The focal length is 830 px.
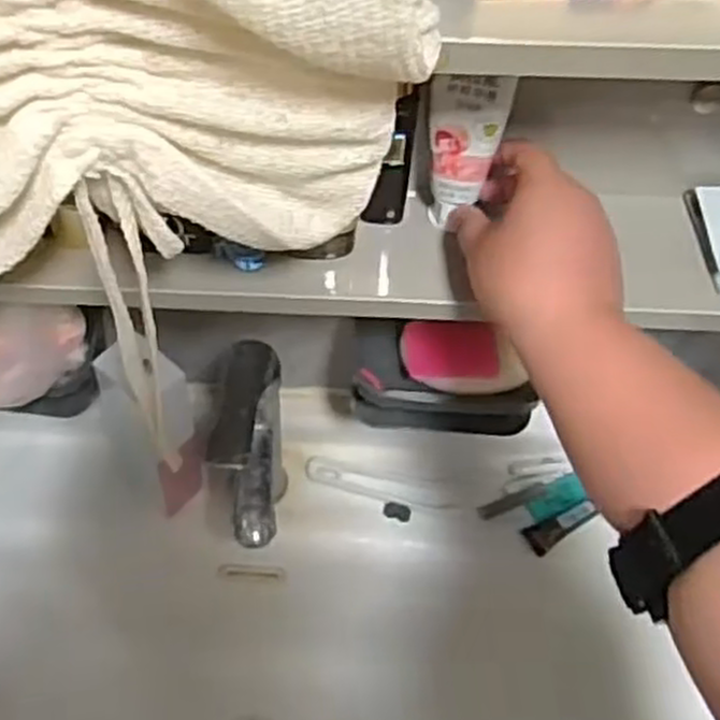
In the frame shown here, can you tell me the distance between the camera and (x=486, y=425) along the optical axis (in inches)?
22.20

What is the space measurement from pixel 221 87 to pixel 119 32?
46 mm

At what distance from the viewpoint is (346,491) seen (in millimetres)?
723

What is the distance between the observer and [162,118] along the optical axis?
29.7cm

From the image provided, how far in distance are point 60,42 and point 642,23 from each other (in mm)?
246

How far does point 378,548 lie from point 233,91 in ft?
1.66

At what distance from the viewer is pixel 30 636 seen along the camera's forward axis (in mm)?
743

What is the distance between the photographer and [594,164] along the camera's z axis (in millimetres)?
544

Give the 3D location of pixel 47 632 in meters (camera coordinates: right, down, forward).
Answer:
(-0.283, 0.241, 0.751)

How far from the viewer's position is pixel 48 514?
743 mm

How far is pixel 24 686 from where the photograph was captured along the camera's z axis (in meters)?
0.74

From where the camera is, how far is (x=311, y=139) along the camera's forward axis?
0.32 meters

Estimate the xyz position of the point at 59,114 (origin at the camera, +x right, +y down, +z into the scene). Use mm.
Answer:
(-112, -91, 291)

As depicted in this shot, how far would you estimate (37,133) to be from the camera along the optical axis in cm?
29.3

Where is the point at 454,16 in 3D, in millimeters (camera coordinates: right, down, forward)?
(39, -149, 349)
